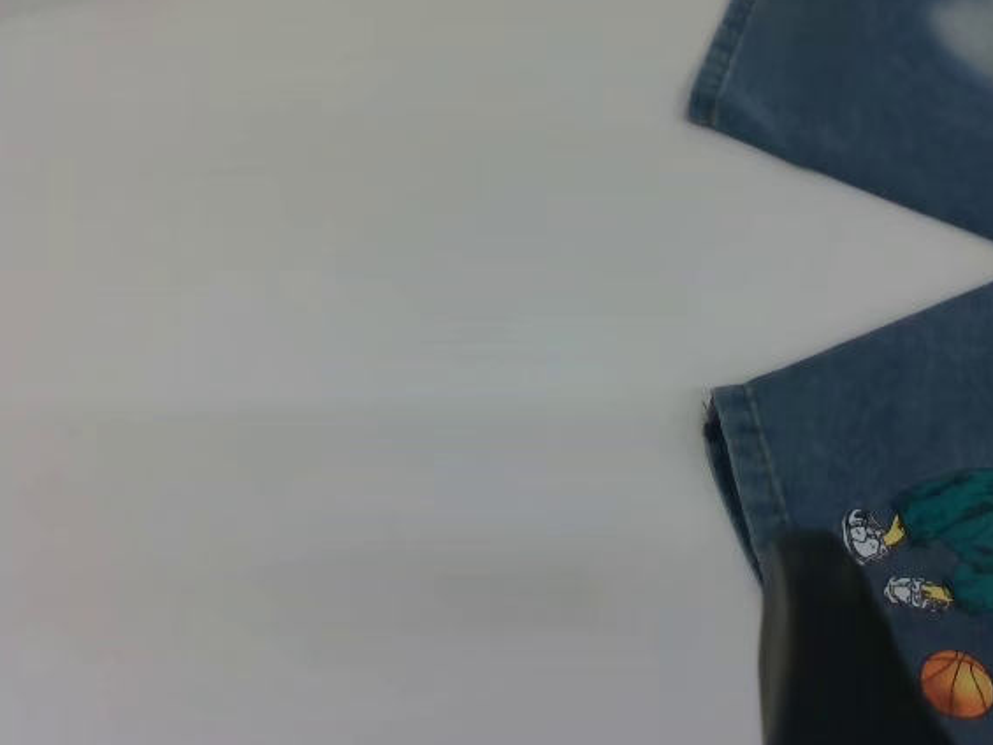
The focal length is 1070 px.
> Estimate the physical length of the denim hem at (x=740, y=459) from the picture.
7.6 cm
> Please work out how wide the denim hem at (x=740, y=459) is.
2.5 cm
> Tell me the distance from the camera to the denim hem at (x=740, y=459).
46.9 cm
